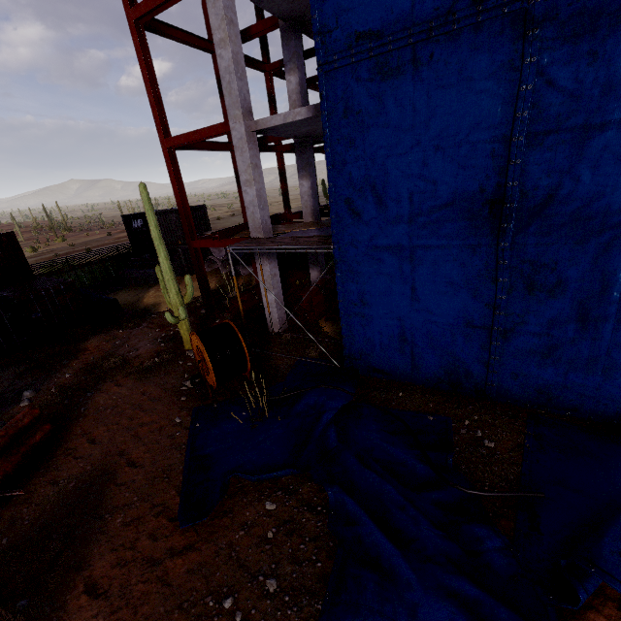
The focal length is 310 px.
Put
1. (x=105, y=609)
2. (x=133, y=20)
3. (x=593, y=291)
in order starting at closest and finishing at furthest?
(x=105, y=609)
(x=593, y=291)
(x=133, y=20)

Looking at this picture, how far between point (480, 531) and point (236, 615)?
3.94 metres

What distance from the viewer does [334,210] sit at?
8.00 metres

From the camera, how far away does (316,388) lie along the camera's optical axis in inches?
338

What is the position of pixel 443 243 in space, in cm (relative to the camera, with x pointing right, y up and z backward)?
(302, 153, -704)

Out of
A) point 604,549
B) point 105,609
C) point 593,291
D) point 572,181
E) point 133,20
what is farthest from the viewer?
point 133,20

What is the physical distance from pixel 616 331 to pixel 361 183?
6.06 meters

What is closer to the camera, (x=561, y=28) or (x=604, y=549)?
(x=604, y=549)

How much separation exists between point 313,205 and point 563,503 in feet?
43.0

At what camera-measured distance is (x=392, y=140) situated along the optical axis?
6.74 metres

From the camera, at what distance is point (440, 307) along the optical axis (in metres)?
7.64

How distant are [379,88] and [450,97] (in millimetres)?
1452

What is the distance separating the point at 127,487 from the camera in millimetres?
6828

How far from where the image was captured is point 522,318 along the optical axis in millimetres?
6852

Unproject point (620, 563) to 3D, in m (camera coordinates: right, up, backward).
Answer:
(4.34, -3.54, -4.35)

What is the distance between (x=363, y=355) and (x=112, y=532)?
6.98m

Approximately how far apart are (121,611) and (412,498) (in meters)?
5.00

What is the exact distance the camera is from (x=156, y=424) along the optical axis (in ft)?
28.4

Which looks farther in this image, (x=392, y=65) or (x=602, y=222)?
(x=392, y=65)

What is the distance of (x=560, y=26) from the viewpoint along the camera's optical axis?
16.3ft

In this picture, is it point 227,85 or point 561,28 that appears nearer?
point 561,28

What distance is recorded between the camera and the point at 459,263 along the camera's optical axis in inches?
277

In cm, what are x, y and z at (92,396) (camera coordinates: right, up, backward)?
(-714, -282, -1018)
